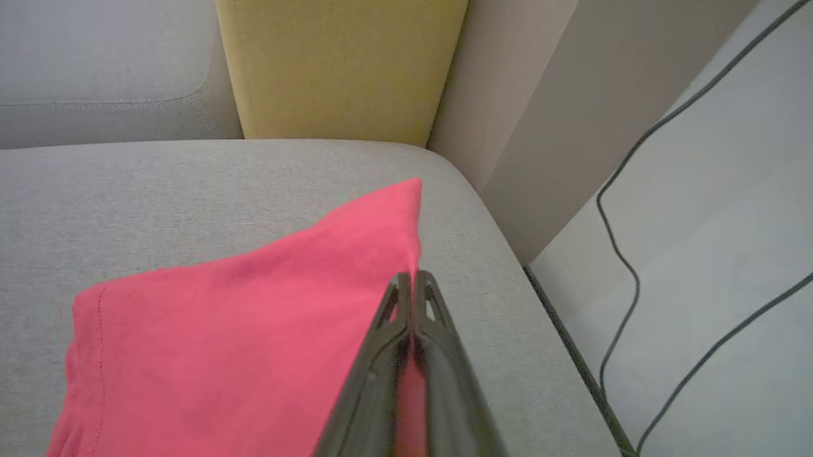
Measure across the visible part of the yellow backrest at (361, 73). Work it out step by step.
Real size ≈ 31.0 cm
Edge pixels: (229, 73), (448, 73)
Size in pixels = 448 - 229 = 219 px
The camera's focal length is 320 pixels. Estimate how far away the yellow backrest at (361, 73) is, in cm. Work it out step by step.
Distance from the camera = focal length * real size / size in pixels = 320 * 31.0 / 219 = 45.3 cm
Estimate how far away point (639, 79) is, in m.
0.399
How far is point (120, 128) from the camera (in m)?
0.444
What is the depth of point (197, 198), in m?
0.311
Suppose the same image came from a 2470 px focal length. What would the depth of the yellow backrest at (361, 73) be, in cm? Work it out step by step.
Distance from the camera = focal length * real size / size in pixels = 2470 * 31.0 / 219 = 349.6 cm
